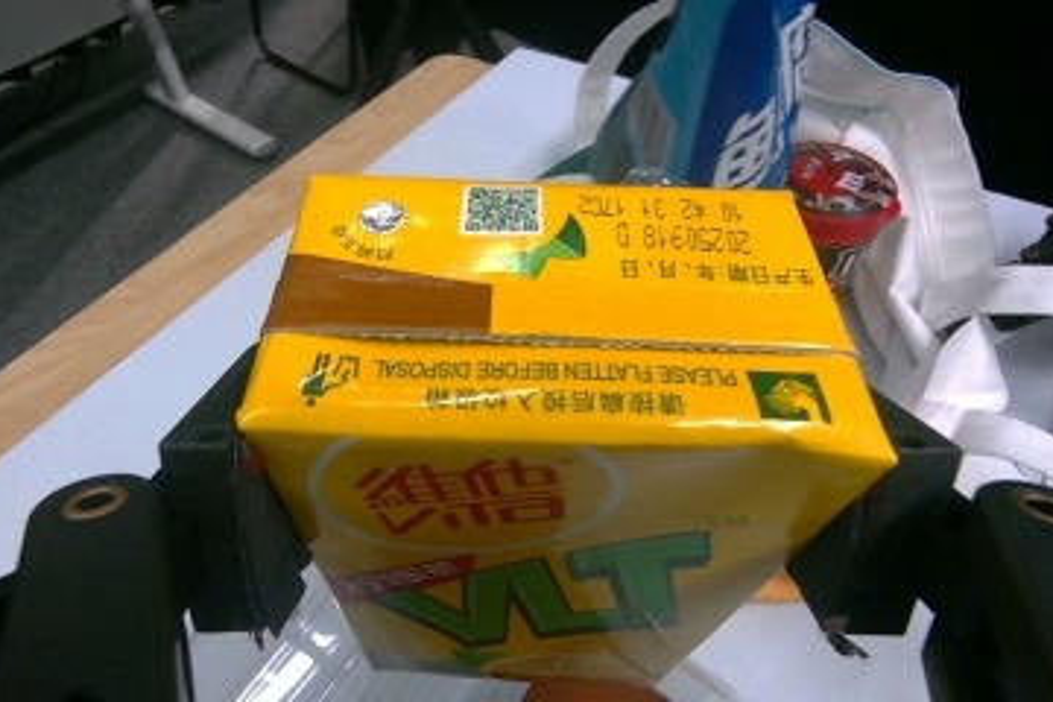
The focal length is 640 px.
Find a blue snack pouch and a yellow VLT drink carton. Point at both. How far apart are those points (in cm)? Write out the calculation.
Blue snack pouch: pixel (697, 124), depth ≈ 17.2 cm
Yellow VLT drink carton: pixel (560, 425), depth ≈ 6.5 cm
Gap in the image plane ≈ 8.8 cm
Depth gap = 17.2 - 6.5 = 10.7 cm
Distance = √(gap in the image plane² + depth gap²) = √(8.8² + 10.7²) = 13.9 cm
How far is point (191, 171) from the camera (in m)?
1.52
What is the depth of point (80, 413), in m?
0.34
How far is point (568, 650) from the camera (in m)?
0.12
